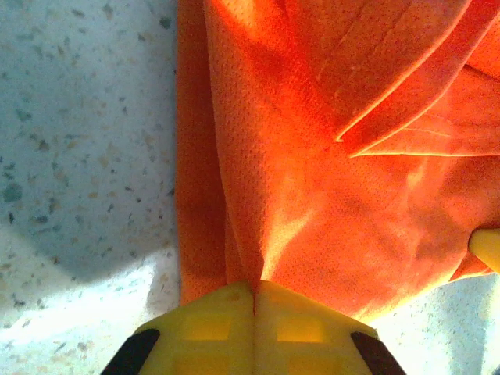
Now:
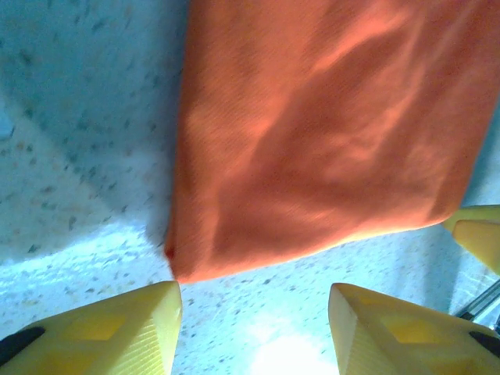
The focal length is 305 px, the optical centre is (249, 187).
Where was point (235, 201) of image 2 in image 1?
out of view
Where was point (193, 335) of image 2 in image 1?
out of view
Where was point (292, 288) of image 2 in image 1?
out of view
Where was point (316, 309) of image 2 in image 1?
out of view
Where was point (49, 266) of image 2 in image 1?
out of view
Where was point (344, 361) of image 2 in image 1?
on the gripper
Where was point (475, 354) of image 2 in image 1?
on the gripper
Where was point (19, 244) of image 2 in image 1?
out of view
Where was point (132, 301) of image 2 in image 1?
on the gripper
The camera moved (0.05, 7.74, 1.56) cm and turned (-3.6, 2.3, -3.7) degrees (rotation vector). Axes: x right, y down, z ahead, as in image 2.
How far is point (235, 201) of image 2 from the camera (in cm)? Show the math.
In image 1: out of view, so can't triangulate
Depth by eye ≈ 12.3 cm
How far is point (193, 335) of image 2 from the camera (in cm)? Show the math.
In image 1: out of view, so can't triangulate
Depth by eye ≈ 15.2 cm
